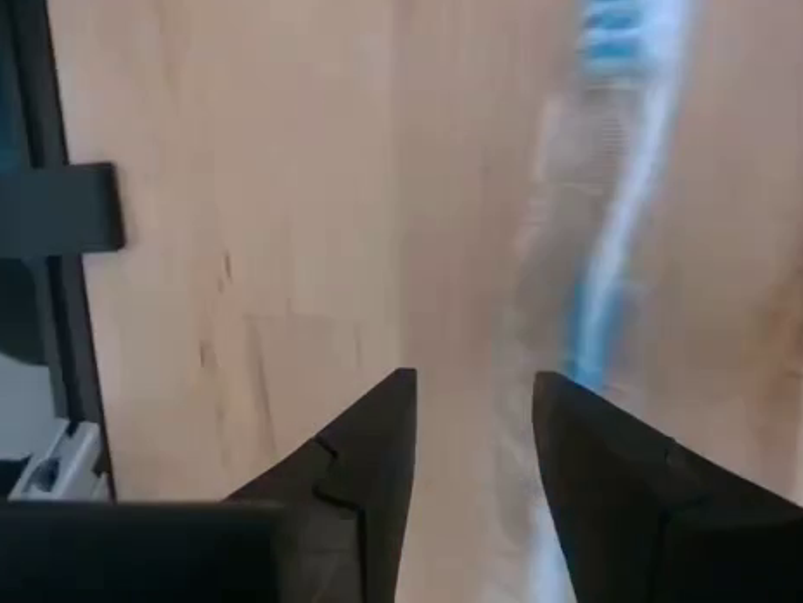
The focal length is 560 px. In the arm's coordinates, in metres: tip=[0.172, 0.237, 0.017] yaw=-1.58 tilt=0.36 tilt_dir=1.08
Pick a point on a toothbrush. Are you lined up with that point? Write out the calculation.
Toothbrush: pixel (634, 189)
Spot straight below the gripper: (510, 354)
Error right in the picture ≈ 0.026 m
Error up in the picture ≈ 0.038 m
Picture right, in the arm's axes = (cos(yaw), sin(yaw)) = (cos(-1.58), sin(-1.58)) = (-0.009, -1.000)
Picture up, in the arm's axes = (-sin(yaw), cos(yaw)) = (1.000, -0.009)
Move = error right × picture right + error up × picture up = 0.026 × (-0.009, -1.000) + 0.038 × (1.000, -0.009) = (0.038, -0.026) m
New position = tip + move = (0.172, 0.237) + (0.038, -0.026) = (0.210, 0.211) m
Distance to move = √(0.038² + (-0.026)²) = 0.046 m
Lined up (within 0.02 m)? 0.046 ≥ 0.02, so no
